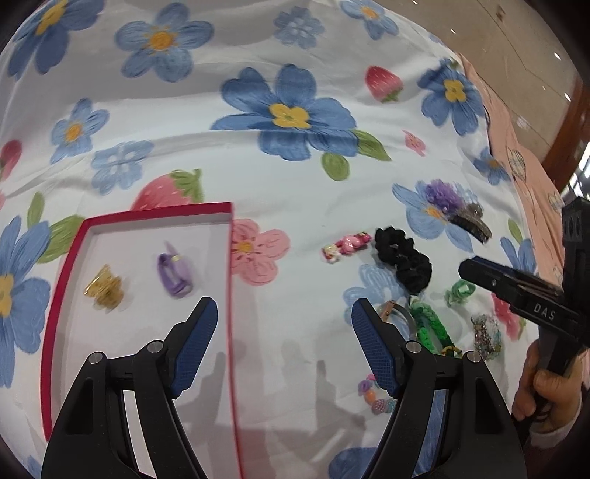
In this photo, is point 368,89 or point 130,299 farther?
point 368,89

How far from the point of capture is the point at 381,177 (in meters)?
0.342

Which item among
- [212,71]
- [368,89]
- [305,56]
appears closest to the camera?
[212,71]

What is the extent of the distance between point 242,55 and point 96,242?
0.404 meters

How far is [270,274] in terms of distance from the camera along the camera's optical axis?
8.65 inches

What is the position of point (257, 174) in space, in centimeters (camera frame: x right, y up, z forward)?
(-3.6, 9.1, 29.4)

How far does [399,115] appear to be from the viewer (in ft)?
1.519

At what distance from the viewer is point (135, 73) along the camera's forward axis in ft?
0.826

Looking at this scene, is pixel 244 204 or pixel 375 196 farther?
pixel 375 196

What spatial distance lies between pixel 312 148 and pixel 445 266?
269mm

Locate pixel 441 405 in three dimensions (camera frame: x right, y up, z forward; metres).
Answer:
(0.153, -0.159, 0.137)

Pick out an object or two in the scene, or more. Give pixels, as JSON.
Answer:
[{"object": "red tray", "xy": [226, 279]}]

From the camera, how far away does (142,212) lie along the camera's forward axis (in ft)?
0.739

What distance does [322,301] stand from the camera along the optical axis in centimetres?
20.8

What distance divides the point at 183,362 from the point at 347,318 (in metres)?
0.165

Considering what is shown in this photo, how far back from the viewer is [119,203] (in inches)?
10.09

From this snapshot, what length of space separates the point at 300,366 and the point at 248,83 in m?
0.459

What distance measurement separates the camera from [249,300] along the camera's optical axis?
20.1cm
